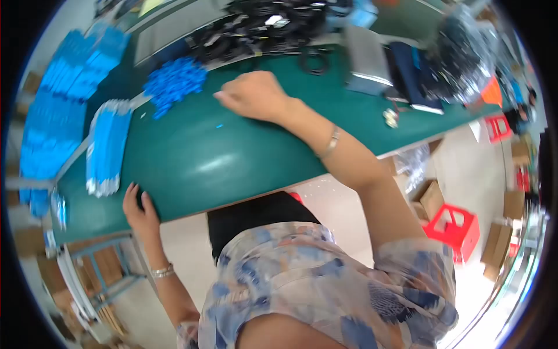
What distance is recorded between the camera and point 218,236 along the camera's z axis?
439 mm

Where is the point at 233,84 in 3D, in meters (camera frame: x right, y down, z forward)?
(-0.069, -0.137, 0.244)

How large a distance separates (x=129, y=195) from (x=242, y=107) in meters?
0.30

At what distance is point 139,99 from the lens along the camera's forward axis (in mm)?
308

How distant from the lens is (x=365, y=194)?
294mm

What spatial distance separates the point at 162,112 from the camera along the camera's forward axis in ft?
1.05

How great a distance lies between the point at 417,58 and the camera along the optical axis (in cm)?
30.7

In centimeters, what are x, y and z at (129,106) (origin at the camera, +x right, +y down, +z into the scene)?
(-38.1, -17.1, 30.9)

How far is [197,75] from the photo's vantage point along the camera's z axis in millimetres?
315

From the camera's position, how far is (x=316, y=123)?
0.26 metres

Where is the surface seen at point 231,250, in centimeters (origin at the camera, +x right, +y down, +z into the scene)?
(-11.9, 19.2, 40.4)

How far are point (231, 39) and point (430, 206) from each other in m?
1.49

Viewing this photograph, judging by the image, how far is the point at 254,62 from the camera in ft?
1.09

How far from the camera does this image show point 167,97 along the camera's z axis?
1.019 ft
